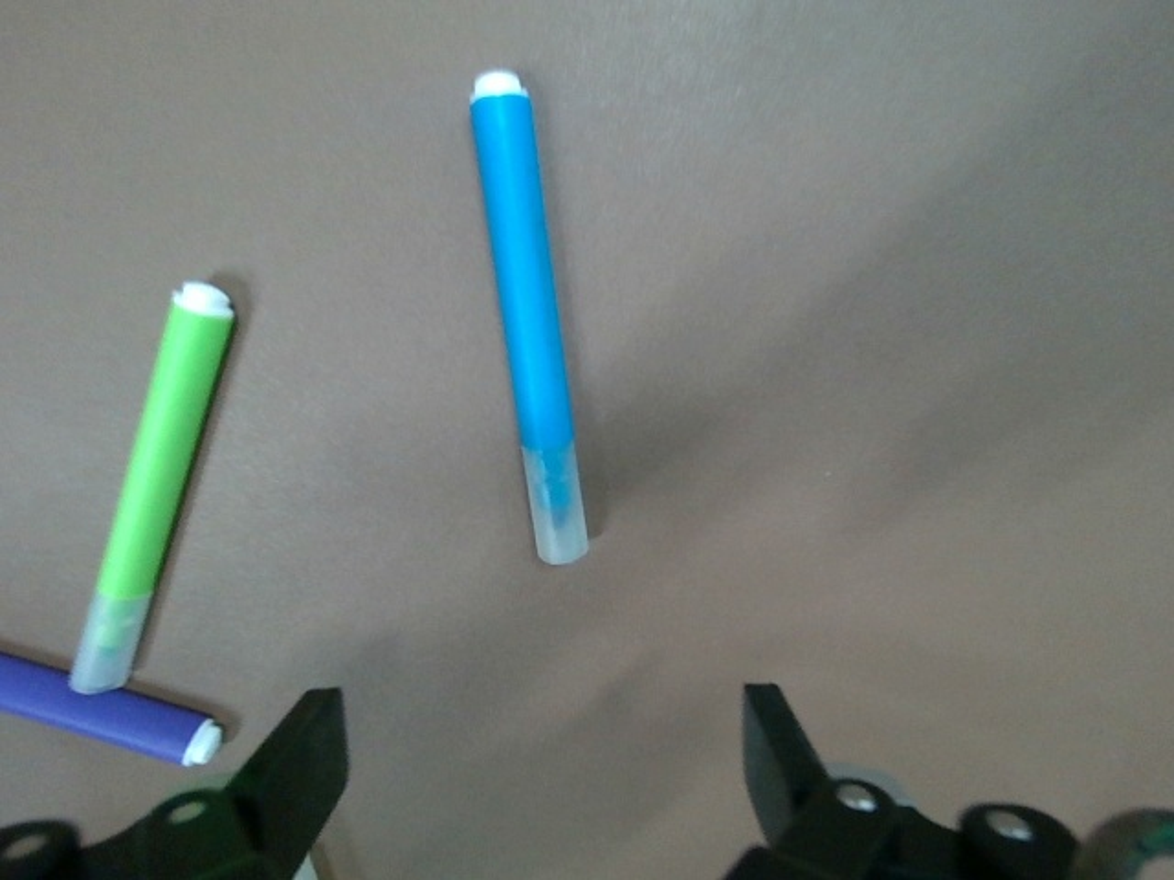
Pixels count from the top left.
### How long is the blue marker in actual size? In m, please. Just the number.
0.13

